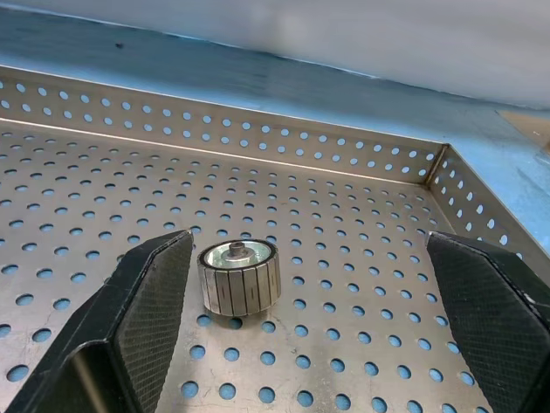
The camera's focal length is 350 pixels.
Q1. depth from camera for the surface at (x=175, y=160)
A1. Approximately 0.255 meters.

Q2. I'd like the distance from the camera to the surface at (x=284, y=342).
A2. Maybe 0.146 meters.

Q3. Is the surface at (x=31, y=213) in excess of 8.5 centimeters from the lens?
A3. Yes.

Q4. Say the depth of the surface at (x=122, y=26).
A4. About 0.530 meters from the camera.

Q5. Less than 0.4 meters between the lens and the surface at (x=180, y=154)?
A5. Yes.

